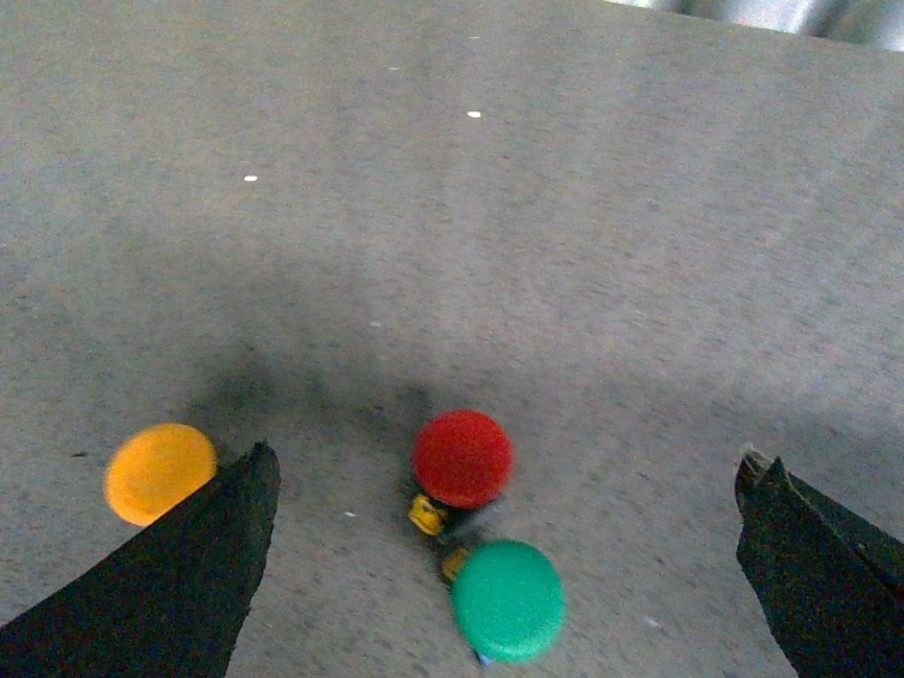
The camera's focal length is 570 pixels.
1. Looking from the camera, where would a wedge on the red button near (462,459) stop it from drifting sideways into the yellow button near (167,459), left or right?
left
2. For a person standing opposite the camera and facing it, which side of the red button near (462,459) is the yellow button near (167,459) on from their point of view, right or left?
right
